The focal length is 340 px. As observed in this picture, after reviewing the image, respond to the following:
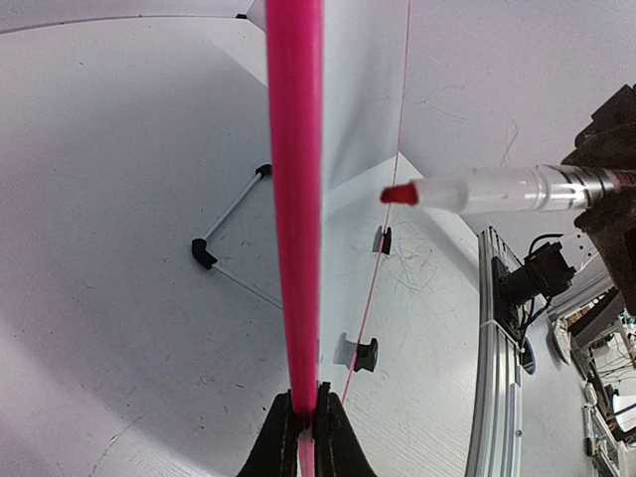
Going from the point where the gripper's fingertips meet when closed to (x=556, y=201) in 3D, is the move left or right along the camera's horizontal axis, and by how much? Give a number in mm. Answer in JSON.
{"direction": "right", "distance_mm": 47}

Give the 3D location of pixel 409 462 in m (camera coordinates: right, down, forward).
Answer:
(0.089, 0.204, 0.244)

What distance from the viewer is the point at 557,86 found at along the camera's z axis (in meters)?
0.498

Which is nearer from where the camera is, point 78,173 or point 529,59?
point 78,173

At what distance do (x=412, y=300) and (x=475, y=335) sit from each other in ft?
0.468

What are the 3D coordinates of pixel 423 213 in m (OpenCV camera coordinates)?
(0.197, -0.033, 0.562)

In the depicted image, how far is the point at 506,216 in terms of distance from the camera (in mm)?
674

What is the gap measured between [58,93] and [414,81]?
2.024 ft

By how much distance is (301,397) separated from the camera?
73 millimetres

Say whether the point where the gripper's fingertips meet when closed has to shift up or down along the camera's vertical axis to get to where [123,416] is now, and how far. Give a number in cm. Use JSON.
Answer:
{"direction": "down", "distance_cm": 5.3}

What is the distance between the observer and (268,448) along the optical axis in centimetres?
6.3

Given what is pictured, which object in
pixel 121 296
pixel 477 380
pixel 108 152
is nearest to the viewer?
pixel 121 296

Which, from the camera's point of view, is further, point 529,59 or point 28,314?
point 529,59

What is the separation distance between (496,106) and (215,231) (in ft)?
1.957

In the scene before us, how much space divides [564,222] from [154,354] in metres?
0.802

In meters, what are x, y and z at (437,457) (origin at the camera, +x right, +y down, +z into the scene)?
(0.125, 0.219, 0.264)

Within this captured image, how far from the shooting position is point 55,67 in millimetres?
255

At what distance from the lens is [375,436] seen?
0.799 ft

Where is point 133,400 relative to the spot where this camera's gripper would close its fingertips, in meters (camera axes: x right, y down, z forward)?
(-0.103, 0.046, 0.068)

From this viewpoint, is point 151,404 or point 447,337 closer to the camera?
point 151,404

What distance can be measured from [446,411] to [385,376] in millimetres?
99

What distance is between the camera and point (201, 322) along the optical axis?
8.67 inches

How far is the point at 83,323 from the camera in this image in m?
0.168

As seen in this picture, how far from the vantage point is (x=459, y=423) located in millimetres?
309

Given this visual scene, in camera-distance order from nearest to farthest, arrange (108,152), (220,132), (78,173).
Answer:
(78,173) < (108,152) < (220,132)

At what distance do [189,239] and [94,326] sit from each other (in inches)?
4.04

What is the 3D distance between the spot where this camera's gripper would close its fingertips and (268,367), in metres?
0.147
